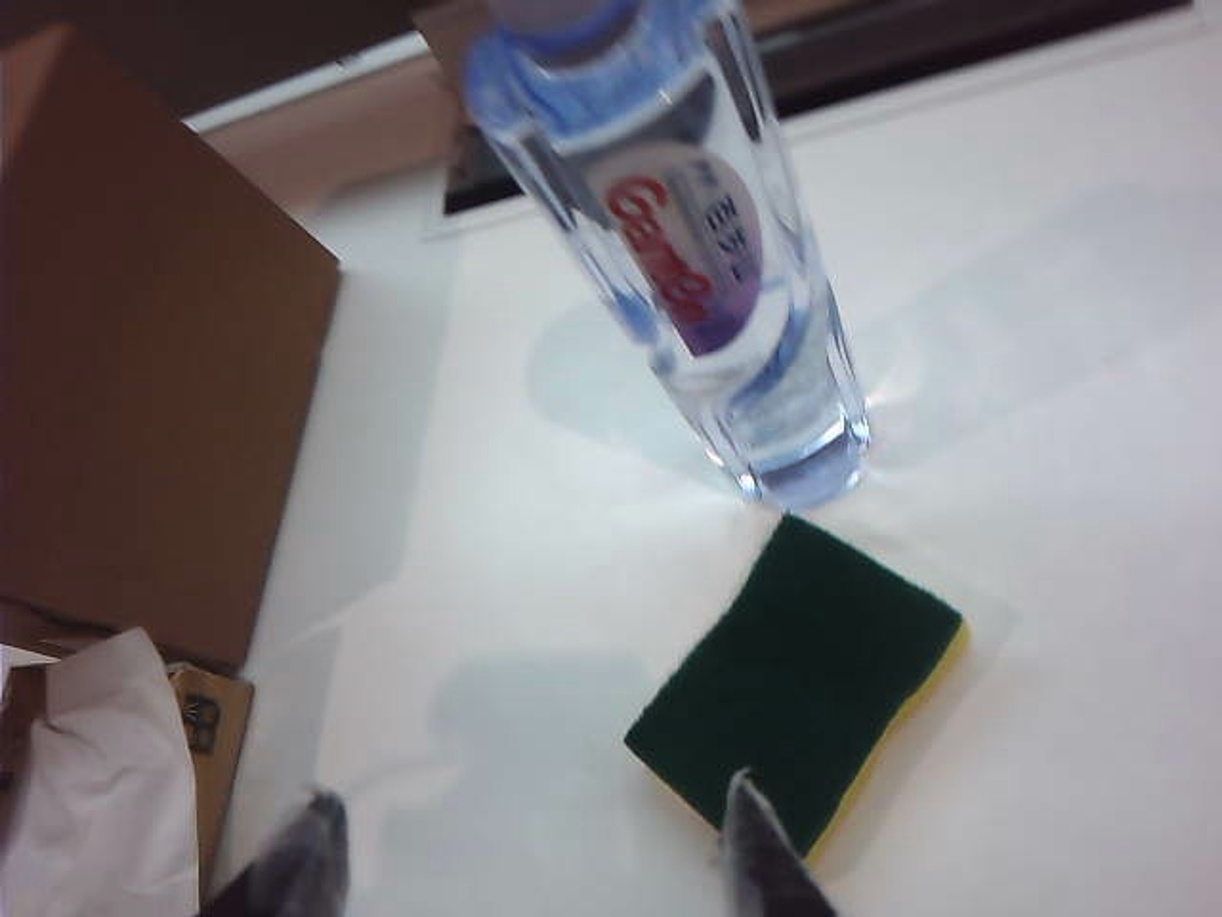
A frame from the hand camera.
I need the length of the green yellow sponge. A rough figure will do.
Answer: 0.10 m
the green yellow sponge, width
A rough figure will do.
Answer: 0.06 m
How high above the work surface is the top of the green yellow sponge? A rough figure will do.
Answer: 0.03 m
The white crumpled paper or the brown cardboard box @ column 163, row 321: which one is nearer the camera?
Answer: The white crumpled paper
